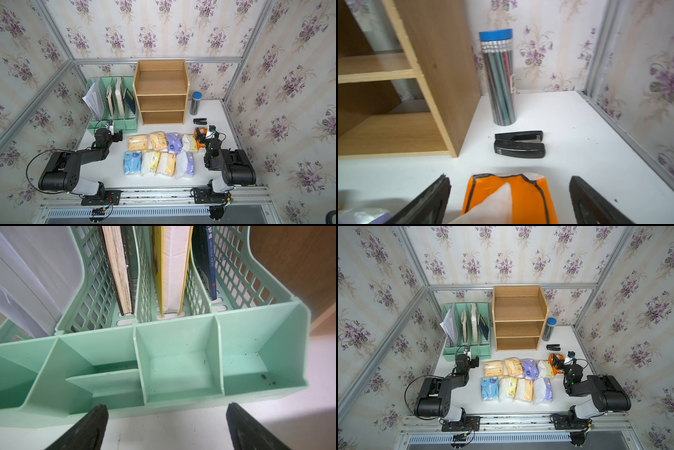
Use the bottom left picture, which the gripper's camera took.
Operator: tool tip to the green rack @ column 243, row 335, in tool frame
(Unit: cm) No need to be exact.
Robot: The fingertips need to go 9 centimetres to the right, 2 centimetres up and 8 centimetres forward.
